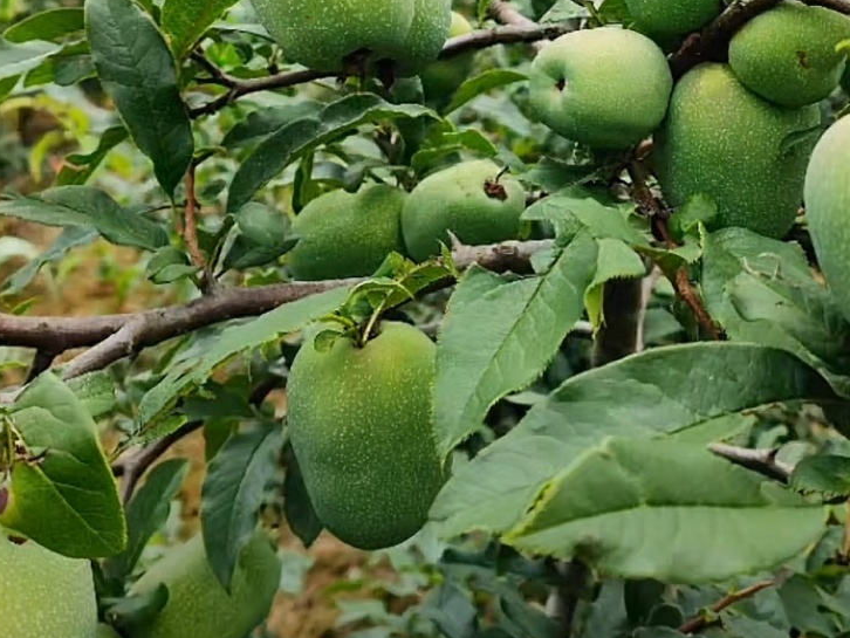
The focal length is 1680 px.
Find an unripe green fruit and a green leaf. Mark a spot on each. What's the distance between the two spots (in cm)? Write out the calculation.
Unripe green fruit: at (367, 432), depth ~ 62.1 cm
Green leaf: at (624, 413), depth ~ 46.0 cm
Difference in the image plane ~ 7.9 cm
Depth difference = 62.1 - 46.0 = 16.1 cm
Straight-line distance = sqrt(difference in the image plane**2 + depth difference**2) = sqrt(7.9**2 + 16.1**2) = 17.9 cm
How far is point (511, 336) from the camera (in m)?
0.51
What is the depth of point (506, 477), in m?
0.45
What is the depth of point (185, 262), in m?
0.66
